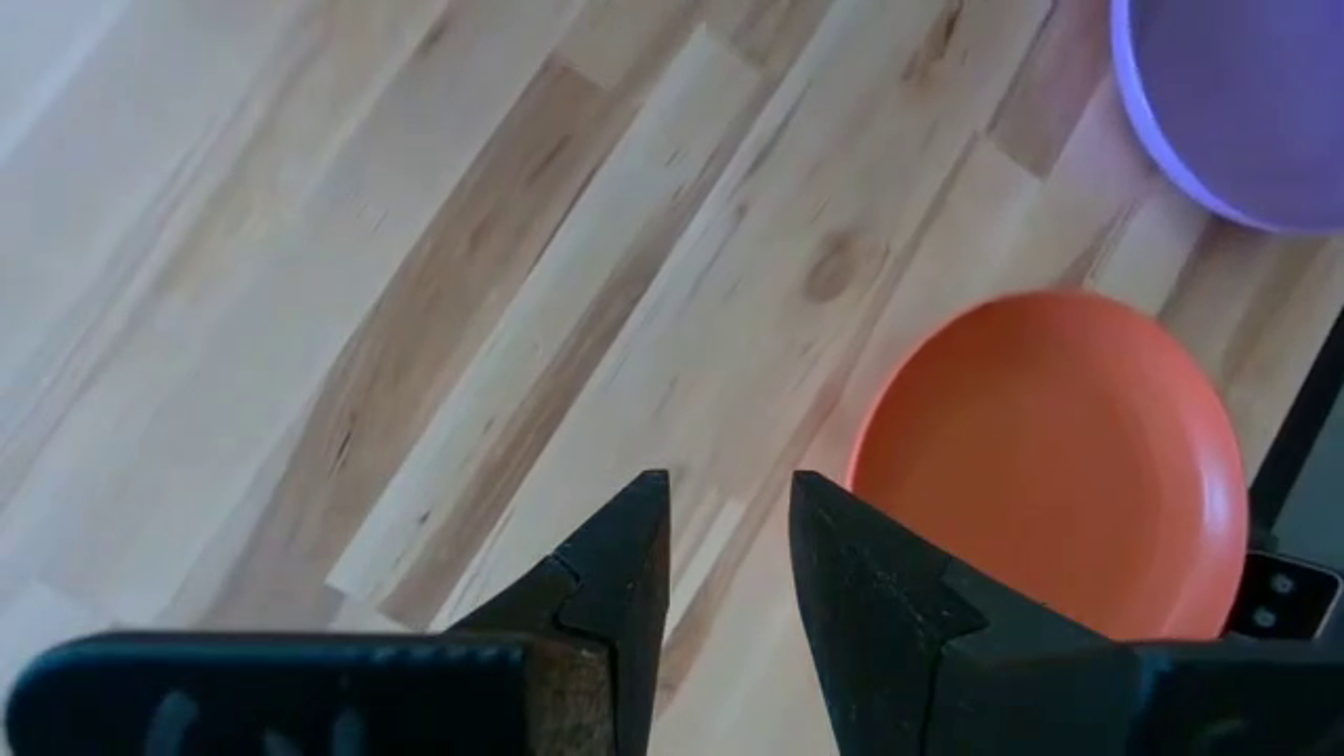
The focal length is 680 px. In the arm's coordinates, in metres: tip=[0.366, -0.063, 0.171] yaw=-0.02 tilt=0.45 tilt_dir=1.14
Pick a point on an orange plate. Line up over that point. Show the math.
Orange plate: at (1046, 454)
Where the gripper would land: (619, 454)
Offset right in the picture ~ 0.203 m
Offset up in the picture ~ -0.001 m
Picture right, in the arm's axes = (cos(yaw), sin(yaw)) = (cos(-0.02), sin(-0.02)) = (1.000, -0.020)
Picture up, in the arm's axes = (-sin(yaw), cos(yaw)) = (0.020, 1.000)
Move = offset right * picture right + offset up * picture up = 0.203 * (1.000, -0.020) + (-0.001) * (0.020, 1.000) = (0.203, -0.005) m
Target = tip + move = (0.366, -0.063) + (0.203, -0.005) = (0.569, -0.068) m
Length of the move = sqrt(0.203**2 + (-0.005)**2) = 0.203 m
Already lined up (within 0.02 m)? 0.203 >= 0.02, so no
